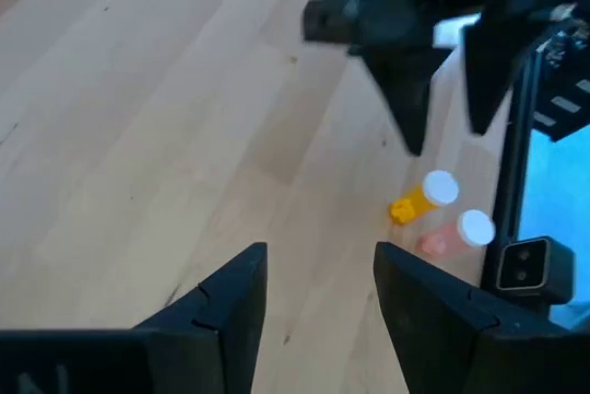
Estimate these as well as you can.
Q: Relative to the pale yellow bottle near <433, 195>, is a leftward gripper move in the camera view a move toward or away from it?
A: away from
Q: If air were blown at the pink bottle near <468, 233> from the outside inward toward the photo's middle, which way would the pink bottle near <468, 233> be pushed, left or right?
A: left
